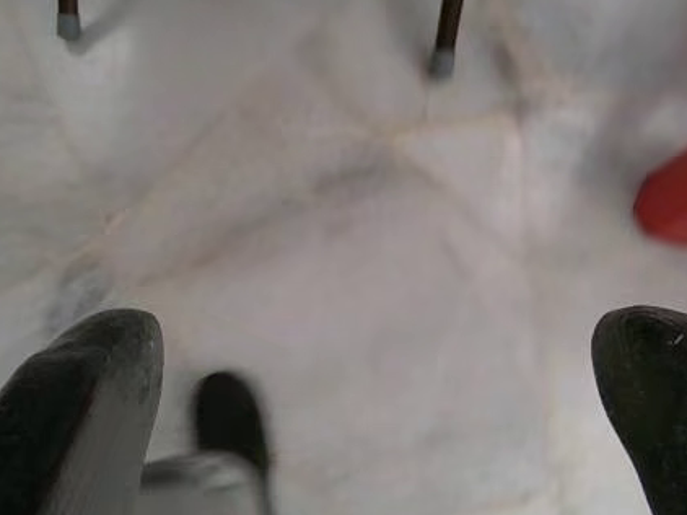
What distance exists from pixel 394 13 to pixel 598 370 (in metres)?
0.67

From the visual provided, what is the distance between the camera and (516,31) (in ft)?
2.36

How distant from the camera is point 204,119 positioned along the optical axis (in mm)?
691

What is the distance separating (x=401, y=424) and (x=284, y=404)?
0.380 feet

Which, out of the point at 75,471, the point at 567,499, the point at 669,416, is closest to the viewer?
the point at 75,471

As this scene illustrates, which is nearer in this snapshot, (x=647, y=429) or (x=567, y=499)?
(x=647, y=429)

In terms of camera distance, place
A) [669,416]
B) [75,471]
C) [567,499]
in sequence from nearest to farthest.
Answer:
[75,471]
[669,416]
[567,499]

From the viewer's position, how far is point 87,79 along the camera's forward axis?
2.275 feet

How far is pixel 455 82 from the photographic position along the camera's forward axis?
709mm

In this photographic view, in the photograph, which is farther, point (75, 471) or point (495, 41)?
point (495, 41)

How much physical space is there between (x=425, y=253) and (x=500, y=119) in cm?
16.1

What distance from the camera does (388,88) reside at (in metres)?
0.70

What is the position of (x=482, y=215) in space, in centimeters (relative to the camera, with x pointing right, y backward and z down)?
(13.9, -68.8, -4.2)

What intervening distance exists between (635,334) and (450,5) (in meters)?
0.66

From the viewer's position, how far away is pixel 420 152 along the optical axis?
2.279 feet

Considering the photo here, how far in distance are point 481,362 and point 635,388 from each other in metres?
0.58

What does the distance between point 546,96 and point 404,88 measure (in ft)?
0.48

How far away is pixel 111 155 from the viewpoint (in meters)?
0.68

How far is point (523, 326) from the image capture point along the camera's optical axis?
0.67 meters

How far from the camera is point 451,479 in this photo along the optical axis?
25.22 inches

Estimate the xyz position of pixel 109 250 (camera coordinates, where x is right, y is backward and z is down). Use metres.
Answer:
(-0.242, -0.664, -0.008)

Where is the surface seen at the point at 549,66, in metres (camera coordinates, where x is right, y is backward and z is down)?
(0.212, -0.719, -0.199)
